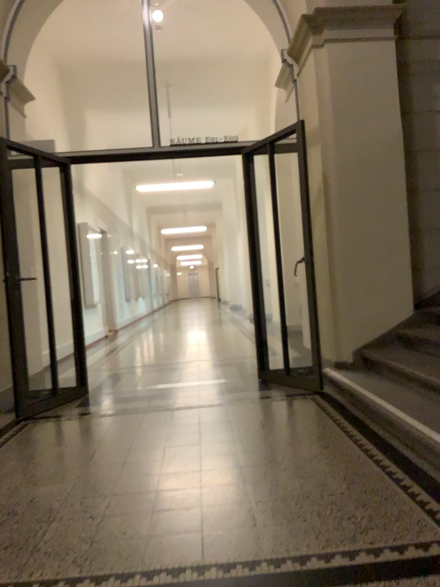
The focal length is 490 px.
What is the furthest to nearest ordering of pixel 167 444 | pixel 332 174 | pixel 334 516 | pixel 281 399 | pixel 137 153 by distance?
pixel 137 153, pixel 332 174, pixel 281 399, pixel 167 444, pixel 334 516

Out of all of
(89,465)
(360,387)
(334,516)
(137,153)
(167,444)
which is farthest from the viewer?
(137,153)

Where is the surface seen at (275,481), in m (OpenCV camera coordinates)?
(0.24, 0.85, 2.19)

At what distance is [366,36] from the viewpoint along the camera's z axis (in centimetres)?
399

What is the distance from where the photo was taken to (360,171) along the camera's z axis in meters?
3.99

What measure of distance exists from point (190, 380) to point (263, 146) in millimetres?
2176

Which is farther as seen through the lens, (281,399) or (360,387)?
(281,399)

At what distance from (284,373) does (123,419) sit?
1.50 meters

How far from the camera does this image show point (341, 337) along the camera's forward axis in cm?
407

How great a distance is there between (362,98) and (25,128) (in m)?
3.19

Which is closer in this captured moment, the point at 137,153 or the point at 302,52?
the point at 302,52

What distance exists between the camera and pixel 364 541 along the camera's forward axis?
65.2 inches

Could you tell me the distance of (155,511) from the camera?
198 cm

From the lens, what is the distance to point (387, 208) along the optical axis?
13.1 ft

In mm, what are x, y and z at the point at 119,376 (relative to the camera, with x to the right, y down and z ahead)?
(-1003, 830, 4840)

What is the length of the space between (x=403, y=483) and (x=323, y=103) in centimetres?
308

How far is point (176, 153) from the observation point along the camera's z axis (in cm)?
456

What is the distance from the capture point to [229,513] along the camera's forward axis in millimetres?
1923

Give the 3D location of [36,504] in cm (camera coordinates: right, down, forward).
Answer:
(-80, 93, 214)

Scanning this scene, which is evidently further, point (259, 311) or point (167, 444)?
point (259, 311)

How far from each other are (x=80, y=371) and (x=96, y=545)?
248 cm

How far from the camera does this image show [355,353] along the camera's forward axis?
160 inches

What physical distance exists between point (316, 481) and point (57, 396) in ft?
8.45
